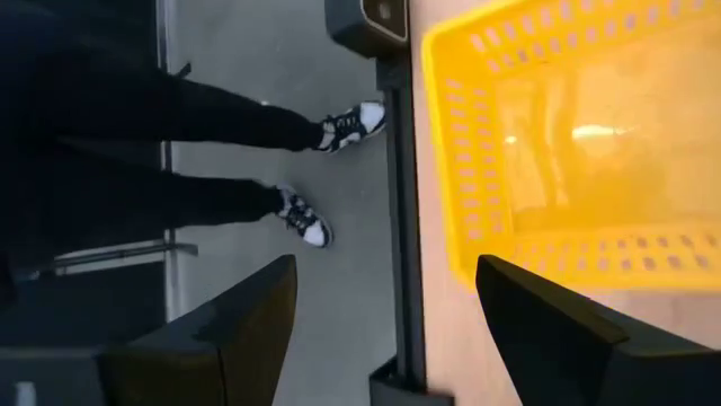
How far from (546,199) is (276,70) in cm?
133.4

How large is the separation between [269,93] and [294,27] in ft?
0.815

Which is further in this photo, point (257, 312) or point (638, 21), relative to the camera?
point (638, 21)

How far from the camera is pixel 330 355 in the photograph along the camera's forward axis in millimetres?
1253

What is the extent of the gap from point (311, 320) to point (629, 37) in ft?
4.175

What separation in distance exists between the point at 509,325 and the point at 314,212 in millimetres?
1175

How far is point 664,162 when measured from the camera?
157mm

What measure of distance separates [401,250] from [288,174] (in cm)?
115.8

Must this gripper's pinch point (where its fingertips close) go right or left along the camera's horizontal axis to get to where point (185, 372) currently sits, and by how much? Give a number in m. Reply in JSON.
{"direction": "left", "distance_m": 0.033}

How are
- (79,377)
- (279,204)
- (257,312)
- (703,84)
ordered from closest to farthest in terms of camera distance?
(79,377)
(257,312)
(703,84)
(279,204)

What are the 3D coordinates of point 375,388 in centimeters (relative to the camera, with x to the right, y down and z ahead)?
(1.2, 11.8, 23.7)

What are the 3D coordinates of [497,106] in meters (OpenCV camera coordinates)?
(0.075, -0.054, 0.195)

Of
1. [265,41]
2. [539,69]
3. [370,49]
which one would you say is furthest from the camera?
[265,41]

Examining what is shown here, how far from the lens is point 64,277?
1683mm

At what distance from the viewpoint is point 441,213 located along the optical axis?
8.49 inches

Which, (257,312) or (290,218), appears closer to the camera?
(257,312)

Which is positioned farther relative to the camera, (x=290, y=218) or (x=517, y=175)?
(x=290, y=218)

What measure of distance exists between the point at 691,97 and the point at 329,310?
1.192 m

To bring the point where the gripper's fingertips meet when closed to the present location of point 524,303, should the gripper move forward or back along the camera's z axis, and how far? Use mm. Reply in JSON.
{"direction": "back", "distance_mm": 28}

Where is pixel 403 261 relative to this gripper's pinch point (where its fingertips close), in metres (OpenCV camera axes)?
(0.019, 0.016, 0.120)

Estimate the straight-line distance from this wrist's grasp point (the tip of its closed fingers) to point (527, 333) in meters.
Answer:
0.041

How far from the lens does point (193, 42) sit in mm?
1669

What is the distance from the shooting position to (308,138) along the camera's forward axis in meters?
1.050

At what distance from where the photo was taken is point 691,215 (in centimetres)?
15.3

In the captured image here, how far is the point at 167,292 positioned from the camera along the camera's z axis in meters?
1.999

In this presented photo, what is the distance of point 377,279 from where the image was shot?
1126 millimetres

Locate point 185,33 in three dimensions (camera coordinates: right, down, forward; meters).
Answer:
(-0.808, -0.815, 1.703)
